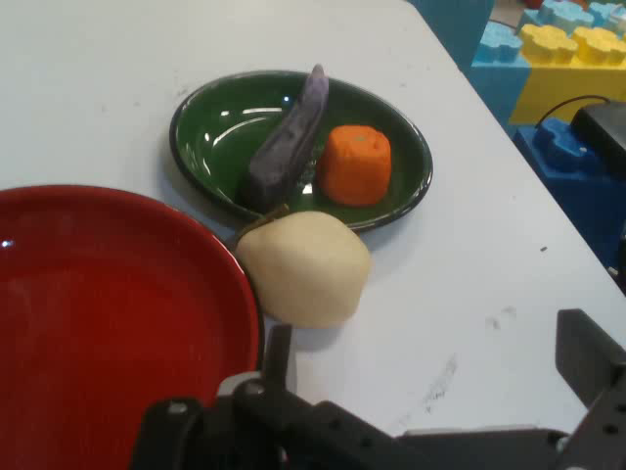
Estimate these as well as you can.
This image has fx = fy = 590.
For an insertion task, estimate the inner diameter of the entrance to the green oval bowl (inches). 8.4 inches.
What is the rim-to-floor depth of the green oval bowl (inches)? 1.2 inches.
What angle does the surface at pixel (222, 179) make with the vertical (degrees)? 86 deg.
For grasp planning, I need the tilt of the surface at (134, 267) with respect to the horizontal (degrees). 17 deg.
